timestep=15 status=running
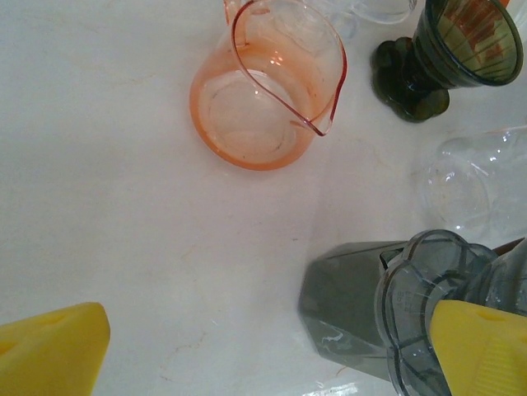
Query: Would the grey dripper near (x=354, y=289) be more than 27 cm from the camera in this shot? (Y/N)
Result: N
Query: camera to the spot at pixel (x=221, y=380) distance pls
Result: approximately 21.4 cm
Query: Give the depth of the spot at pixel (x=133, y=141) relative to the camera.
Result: approximately 23.2 cm
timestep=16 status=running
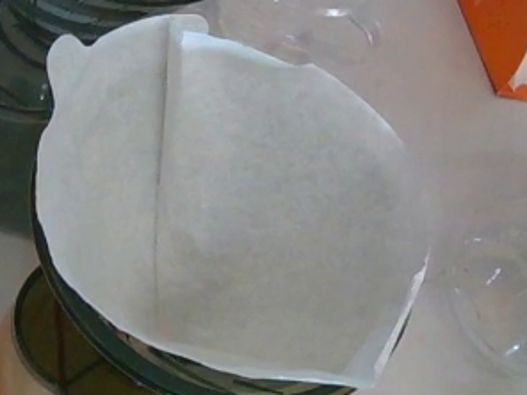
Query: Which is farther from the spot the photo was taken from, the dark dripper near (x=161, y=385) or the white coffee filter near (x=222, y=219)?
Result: the white coffee filter
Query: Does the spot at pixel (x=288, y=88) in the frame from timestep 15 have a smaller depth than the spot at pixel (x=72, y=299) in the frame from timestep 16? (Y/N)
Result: N
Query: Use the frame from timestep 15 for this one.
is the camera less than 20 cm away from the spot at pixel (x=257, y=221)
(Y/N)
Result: N
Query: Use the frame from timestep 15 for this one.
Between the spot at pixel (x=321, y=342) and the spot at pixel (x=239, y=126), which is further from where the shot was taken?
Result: the spot at pixel (x=239, y=126)
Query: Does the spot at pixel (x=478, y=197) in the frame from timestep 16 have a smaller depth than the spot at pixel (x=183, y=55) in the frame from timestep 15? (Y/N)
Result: N
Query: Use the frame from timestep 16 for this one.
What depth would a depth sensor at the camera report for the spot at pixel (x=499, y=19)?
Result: approximately 53.0 cm
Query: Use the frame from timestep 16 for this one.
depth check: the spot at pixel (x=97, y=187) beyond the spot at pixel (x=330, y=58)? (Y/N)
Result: N
